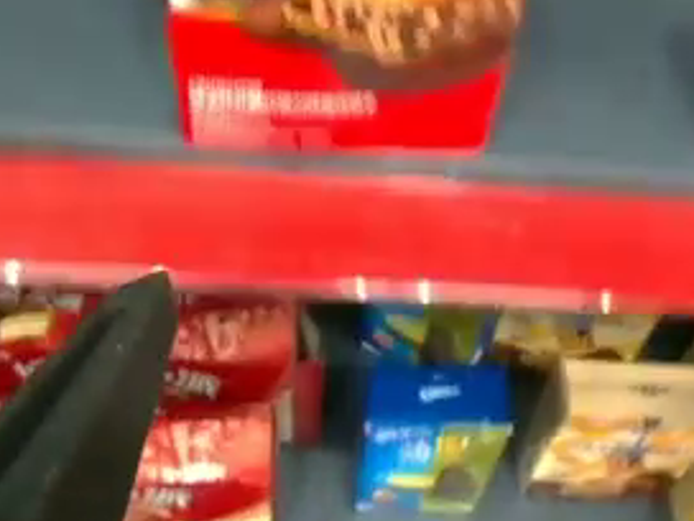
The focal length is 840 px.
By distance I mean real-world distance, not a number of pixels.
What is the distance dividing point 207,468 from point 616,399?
0.957 ft

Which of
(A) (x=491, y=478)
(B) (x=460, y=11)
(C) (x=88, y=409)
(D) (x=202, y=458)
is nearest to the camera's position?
(C) (x=88, y=409)

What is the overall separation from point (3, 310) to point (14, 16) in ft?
1.075

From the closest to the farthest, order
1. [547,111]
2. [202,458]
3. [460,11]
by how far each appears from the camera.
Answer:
[460,11]
[547,111]
[202,458]

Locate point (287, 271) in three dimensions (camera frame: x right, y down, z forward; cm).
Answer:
(-1.9, 0.4, 28.4)

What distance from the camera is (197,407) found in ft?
1.840

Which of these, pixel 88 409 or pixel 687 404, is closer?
pixel 88 409

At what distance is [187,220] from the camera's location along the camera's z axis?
0.901 feet

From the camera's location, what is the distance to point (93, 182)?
0.882ft

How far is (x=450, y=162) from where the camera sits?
11.10 inches

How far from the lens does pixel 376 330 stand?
0.702 meters

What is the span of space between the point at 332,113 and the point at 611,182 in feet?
0.332

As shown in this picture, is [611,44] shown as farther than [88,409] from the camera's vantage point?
Yes

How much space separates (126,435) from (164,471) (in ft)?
1.448

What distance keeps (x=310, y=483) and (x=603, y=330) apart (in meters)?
0.267

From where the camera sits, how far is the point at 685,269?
0.984 feet

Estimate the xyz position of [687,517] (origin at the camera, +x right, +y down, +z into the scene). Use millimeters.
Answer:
(300, 226, 693)

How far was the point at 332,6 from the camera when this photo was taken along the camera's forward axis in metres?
0.233

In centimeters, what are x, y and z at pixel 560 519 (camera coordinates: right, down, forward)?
(17.8, 21.7, 66.8)

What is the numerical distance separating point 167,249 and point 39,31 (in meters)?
0.087

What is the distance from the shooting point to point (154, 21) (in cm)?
30.7

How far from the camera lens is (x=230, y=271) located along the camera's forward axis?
283 millimetres

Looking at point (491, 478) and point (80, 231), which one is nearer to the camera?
point (80, 231)
